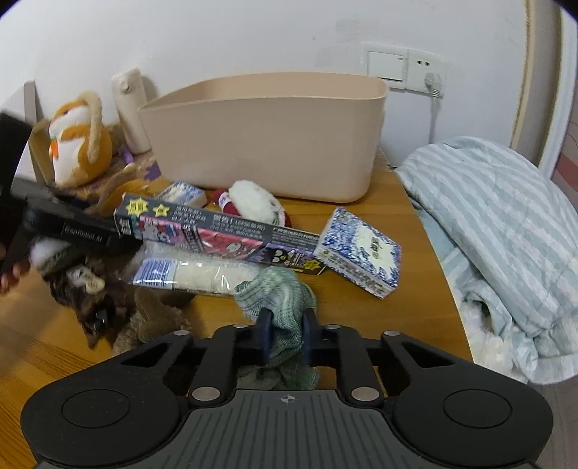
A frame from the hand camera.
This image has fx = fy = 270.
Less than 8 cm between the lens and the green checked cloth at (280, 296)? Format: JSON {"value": false}
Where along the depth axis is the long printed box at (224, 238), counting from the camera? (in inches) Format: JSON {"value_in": 7.1}
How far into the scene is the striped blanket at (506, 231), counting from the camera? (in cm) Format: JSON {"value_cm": 23.1}
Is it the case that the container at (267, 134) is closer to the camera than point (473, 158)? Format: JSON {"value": true}
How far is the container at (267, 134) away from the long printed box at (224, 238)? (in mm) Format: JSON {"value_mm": 113}
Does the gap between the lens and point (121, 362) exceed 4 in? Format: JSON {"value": false}
